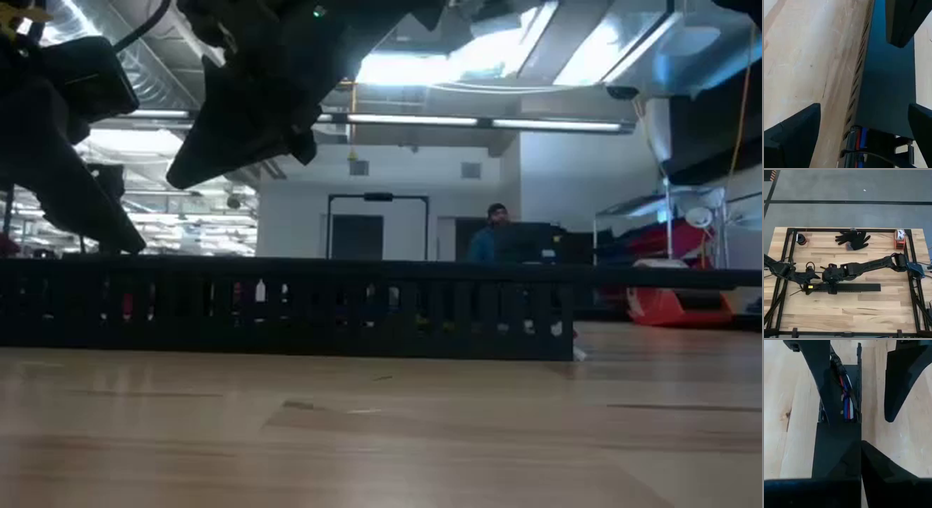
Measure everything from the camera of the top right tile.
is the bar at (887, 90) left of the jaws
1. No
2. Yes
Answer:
1. No
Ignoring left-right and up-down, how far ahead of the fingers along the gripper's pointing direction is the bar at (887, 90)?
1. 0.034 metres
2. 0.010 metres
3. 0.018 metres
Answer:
1. 0.034 metres
